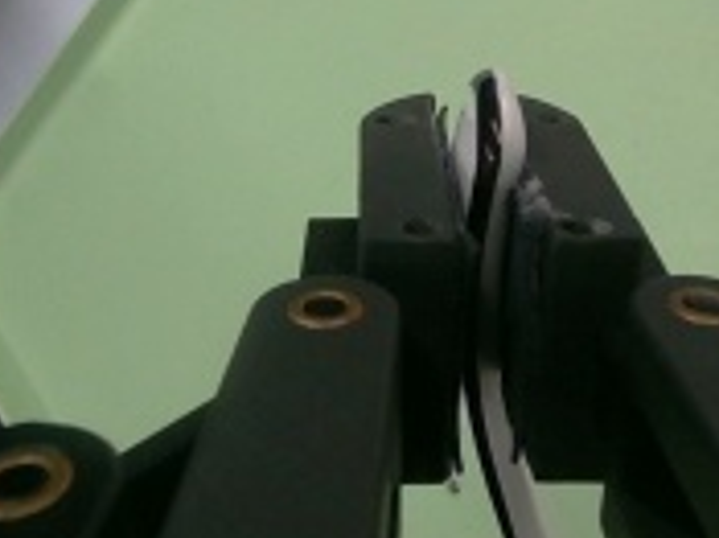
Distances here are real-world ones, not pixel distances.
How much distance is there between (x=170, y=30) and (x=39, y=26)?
0.100m

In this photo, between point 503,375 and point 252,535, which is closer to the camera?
point 252,535

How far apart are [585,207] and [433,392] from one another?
2.3cm

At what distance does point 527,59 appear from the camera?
0.249 metres

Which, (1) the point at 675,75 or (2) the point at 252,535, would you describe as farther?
(1) the point at 675,75

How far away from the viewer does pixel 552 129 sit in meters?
0.101

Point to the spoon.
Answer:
(490,149)

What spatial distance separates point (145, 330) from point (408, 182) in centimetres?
23.0

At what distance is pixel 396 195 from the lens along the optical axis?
0.295 feet

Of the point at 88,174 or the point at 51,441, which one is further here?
the point at 88,174

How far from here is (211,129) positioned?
319 mm

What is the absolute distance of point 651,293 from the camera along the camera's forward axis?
0.254 feet

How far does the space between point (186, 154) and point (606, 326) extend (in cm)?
25.9

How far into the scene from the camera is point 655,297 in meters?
0.077

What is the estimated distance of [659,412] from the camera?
70 mm

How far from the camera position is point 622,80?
0.229m

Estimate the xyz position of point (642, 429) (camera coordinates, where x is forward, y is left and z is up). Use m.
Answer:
(0.078, -0.025, -0.014)

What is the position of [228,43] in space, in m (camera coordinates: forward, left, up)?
(0.329, 0.048, 0.084)
